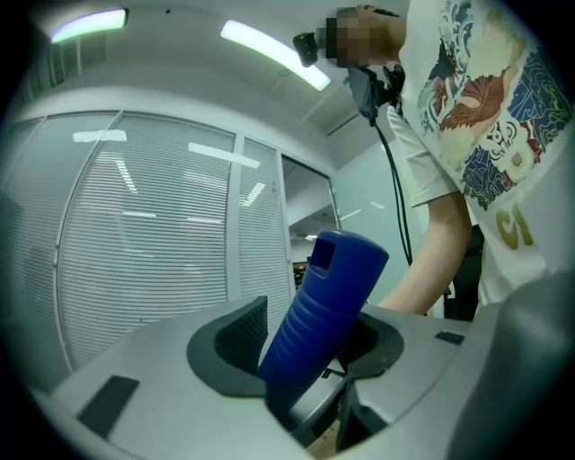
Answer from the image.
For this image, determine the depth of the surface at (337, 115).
approx. 2.4 m
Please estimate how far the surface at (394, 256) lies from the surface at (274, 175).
approx. 1.7 m
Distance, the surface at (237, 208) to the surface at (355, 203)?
approx. 1.6 m
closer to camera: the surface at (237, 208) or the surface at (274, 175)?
the surface at (237, 208)
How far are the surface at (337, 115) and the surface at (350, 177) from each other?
approx. 1.8 m
